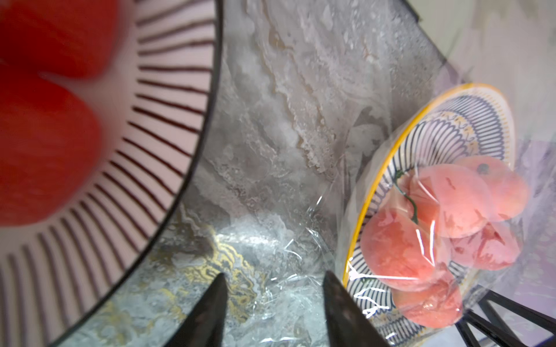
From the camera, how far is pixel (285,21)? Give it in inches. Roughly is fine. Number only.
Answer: 4
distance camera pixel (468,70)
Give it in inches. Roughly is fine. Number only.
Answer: 7
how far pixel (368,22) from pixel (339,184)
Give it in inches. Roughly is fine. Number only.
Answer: 4
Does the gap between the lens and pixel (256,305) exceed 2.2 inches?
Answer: yep
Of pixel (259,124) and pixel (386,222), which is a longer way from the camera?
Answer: pixel (386,222)
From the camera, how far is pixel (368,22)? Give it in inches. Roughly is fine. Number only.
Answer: 5
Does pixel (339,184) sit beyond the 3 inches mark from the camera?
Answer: yep
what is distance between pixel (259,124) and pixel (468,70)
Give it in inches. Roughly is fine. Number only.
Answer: 8
